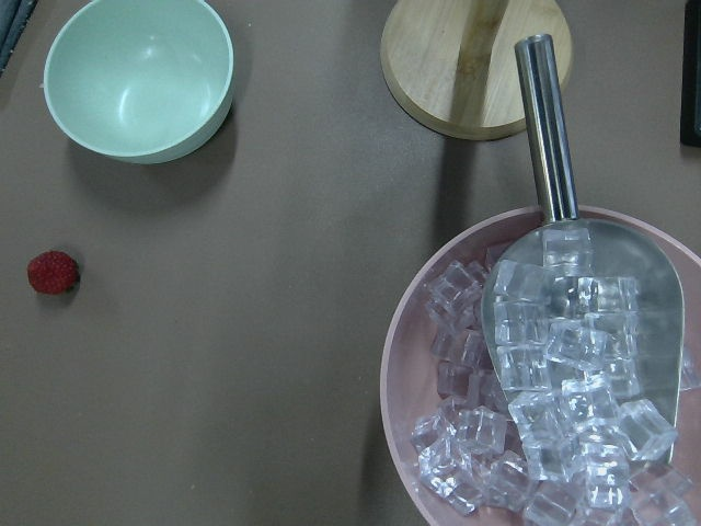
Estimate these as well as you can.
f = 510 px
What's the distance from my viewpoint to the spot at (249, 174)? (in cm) 39.3 cm or so.
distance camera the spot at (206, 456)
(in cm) About 35.1 cm.
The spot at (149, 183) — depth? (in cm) The depth is 39.4 cm.
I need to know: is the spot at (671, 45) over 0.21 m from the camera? Yes
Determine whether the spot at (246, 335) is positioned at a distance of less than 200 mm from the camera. No
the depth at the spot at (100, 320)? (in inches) 14.7 in.
